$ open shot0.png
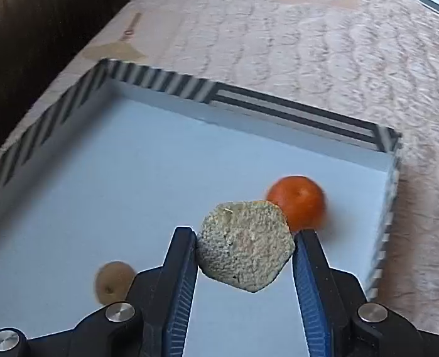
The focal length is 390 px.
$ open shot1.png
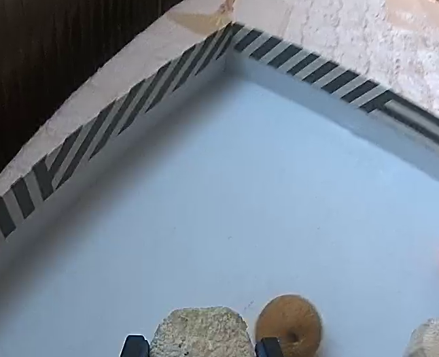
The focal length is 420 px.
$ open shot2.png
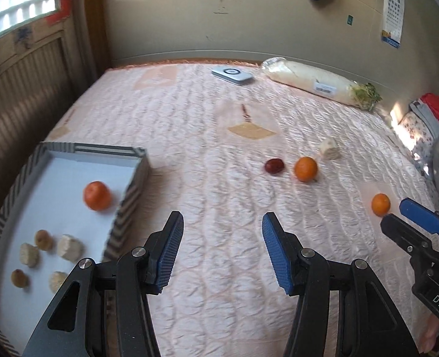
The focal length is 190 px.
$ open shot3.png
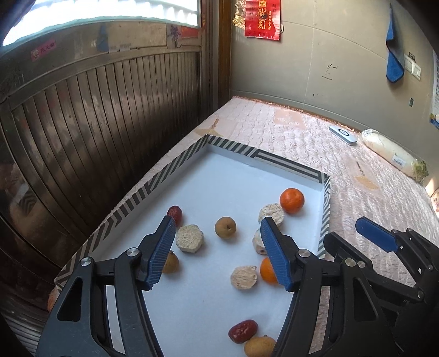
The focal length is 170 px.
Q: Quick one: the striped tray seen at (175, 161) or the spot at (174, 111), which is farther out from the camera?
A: The spot at (174, 111)
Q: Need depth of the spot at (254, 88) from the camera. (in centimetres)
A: Roughly 72.2 centimetres
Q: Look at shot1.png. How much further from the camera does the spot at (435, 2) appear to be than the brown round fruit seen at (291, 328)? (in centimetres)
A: Roughly 34.9 centimetres
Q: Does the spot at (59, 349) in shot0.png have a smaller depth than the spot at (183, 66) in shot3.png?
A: Yes
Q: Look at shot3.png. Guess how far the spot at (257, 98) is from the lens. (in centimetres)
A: Roughly 74.6 centimetres
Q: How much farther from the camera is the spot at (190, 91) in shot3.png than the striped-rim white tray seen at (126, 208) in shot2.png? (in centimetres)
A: 37.2 centimetres
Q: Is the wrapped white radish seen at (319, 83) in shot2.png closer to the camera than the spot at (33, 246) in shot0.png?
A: No
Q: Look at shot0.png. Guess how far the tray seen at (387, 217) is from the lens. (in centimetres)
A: Roughly 19.0 centimetres
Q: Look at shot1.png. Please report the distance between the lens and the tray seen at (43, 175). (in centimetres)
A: Roughly 14.9 centimetres
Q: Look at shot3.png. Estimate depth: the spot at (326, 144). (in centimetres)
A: Roughly 36.4 centimetres
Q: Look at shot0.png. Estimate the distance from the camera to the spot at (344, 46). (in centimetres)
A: Roughly 34.6 centimetres
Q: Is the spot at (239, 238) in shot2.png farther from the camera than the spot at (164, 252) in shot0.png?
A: No
